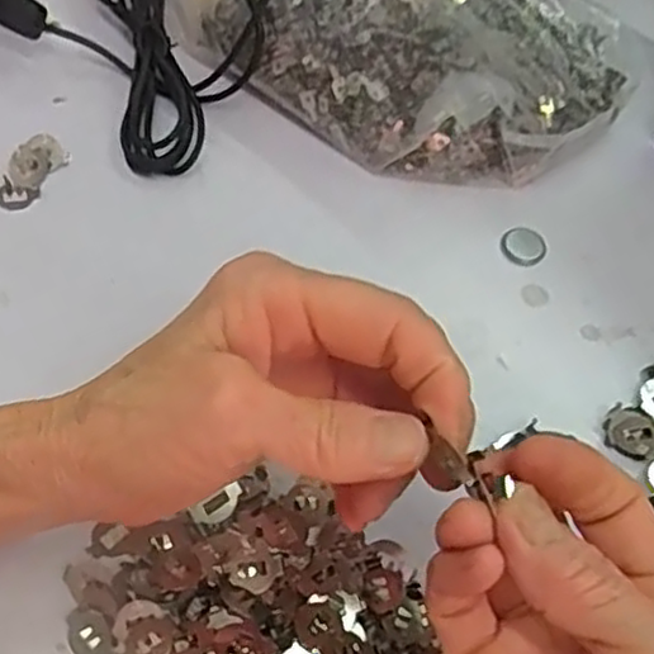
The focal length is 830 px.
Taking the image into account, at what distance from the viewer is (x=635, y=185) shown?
0.426 meters

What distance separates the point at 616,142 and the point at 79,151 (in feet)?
0.839

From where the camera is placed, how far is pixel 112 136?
1.298 feet

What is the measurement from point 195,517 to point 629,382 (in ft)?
0.620

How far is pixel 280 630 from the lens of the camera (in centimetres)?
25.5

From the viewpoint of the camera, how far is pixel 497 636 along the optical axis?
22.9 centimetres

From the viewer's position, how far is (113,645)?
0.259 m

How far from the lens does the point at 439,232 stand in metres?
0.390

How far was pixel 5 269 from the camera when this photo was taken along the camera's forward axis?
0.347 m

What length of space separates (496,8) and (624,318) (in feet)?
0.502

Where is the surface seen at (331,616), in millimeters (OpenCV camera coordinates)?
(2, 96, 264)

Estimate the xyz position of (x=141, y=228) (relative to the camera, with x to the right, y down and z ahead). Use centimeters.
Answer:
(-8.4, -4.2, 37.4)

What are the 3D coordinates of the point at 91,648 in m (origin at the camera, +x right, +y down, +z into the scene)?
(-0.079, 0.107, 0.259)

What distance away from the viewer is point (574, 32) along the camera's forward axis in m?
0.423

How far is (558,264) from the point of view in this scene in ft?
1.283
